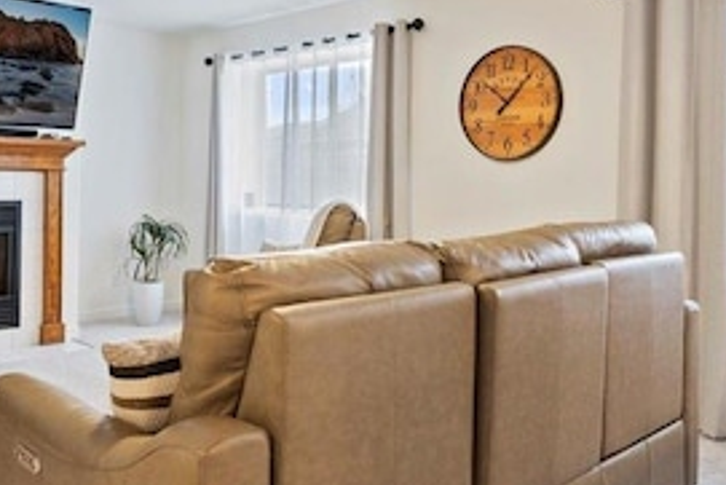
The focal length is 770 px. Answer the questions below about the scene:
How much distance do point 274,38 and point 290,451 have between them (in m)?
4.94

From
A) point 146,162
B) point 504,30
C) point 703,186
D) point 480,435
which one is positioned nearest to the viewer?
point 480,435

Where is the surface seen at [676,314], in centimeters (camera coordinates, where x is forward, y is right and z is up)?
(283, 111, -25)

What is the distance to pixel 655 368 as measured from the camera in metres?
2.68

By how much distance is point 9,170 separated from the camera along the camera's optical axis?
5.25m

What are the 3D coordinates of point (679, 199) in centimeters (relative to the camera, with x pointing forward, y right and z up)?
(379, 152, 22)

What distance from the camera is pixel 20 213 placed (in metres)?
5.34

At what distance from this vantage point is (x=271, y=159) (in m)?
5.98

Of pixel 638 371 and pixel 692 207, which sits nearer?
pixel 638 371

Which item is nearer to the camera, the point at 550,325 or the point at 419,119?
the point at 550,325

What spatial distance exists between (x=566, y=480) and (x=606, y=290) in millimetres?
562

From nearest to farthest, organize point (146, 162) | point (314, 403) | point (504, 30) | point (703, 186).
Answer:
point (314, 403) → point (703, 186) → point (504, 30) → point (146, 162)

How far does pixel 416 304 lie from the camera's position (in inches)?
68.4

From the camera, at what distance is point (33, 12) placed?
488 cm

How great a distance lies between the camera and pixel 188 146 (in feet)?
22.2

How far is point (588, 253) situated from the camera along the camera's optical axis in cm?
247

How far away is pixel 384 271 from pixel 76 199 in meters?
4.49

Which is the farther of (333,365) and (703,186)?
(703,186)

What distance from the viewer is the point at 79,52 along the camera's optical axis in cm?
519

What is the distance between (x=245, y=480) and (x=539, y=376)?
97 centimetres

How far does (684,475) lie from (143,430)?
6.79ft

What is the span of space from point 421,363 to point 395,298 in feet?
0.56

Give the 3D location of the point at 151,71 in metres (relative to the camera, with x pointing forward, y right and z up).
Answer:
(6.62, -1.88, 1.53)
